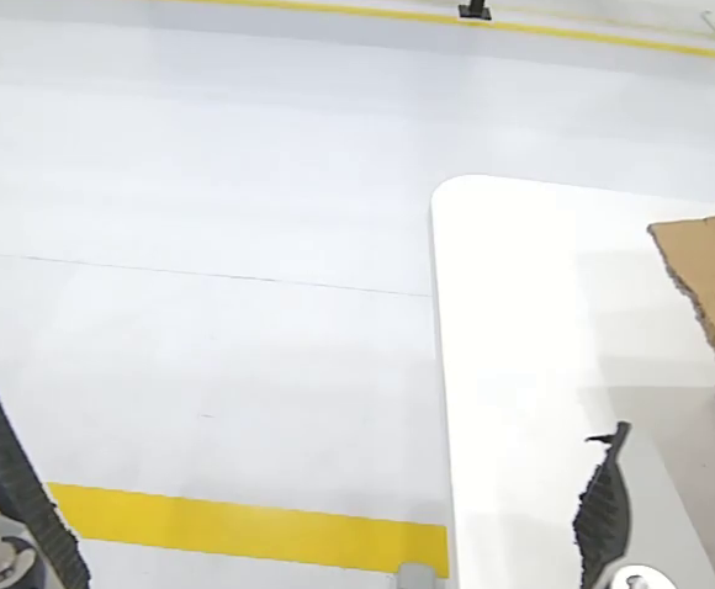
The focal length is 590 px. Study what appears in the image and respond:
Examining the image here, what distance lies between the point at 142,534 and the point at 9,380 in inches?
17.92

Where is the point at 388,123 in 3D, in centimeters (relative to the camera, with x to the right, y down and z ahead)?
(9.6, -52.6, 197.2)

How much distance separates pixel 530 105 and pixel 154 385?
163.3 cm

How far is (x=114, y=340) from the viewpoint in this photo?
121.8 centimetres

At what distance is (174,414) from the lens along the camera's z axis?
43.47 inches

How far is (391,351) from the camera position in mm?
1282

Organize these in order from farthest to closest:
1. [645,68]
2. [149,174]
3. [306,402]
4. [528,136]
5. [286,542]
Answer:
[645,68] > [528,136] > [149,174] > [306,402] > [286,542]

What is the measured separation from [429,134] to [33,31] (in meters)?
1.506

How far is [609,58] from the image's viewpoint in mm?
2515

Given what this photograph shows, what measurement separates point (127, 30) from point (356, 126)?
1.023 m

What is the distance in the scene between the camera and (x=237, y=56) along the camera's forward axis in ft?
7.288

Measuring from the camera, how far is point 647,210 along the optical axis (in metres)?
0.507

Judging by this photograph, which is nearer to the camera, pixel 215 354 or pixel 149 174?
pixel 215 354

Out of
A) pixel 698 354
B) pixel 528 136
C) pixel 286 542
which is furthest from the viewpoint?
pixel 528 136

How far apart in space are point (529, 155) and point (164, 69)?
4.047 ft

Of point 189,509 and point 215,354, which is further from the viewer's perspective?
point 215,354

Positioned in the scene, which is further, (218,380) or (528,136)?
(528,136)

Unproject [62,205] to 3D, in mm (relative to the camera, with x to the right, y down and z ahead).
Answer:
(-758, -233, 1520)

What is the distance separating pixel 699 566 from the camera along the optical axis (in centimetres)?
8.8

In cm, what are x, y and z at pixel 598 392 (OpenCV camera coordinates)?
(14.3, 5.8, 35.5)

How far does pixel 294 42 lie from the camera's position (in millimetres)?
2337

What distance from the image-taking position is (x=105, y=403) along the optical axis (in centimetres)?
110.3

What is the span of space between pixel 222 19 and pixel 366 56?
1.961 feet
